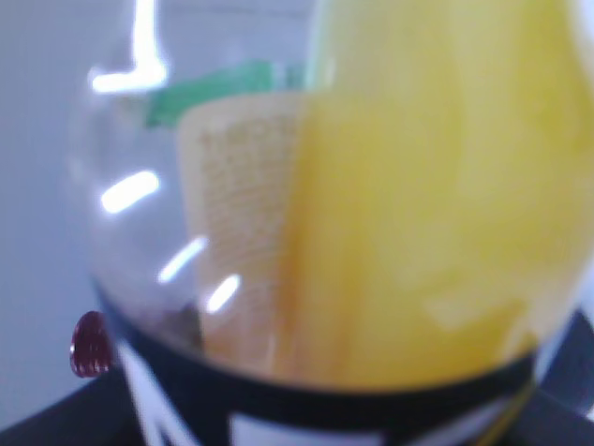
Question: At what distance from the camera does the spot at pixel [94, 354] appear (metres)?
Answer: about 0.200 metres

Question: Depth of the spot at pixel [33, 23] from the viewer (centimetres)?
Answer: about 28.4 centimetres

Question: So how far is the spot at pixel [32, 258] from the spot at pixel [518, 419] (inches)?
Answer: about 11.5 inches

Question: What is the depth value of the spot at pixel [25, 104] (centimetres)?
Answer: about 28.5 centimetres

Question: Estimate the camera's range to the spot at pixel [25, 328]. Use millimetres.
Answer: about 287 millimetres

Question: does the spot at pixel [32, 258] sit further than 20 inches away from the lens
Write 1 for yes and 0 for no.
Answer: 0

